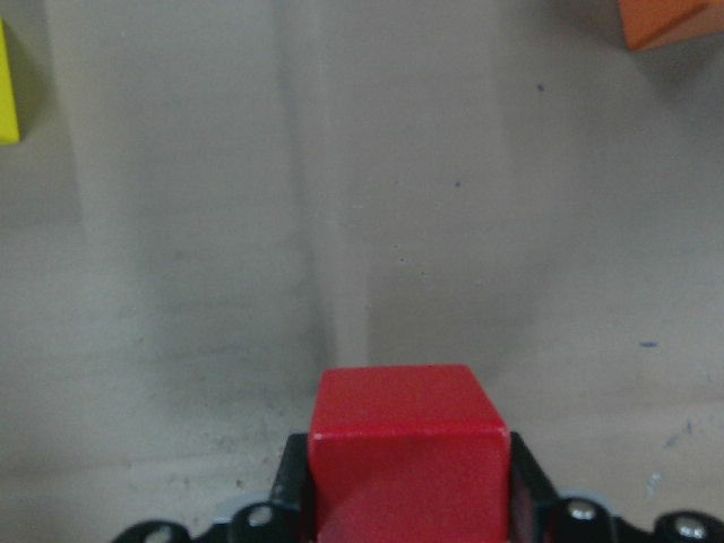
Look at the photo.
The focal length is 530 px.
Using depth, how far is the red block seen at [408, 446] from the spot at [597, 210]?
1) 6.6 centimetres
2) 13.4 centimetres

2) 13.4 centimetres

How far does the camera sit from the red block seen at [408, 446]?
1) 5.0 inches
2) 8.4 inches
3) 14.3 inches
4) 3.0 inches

1) 5.0 inches

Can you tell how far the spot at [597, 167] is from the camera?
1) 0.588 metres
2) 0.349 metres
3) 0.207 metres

3) 0.207 metres

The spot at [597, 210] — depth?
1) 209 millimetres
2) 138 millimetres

1) 209 millimetres

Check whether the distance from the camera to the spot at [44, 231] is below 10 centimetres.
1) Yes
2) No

2) No

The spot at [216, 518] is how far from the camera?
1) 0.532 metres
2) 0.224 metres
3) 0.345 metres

2) 0.224 metres

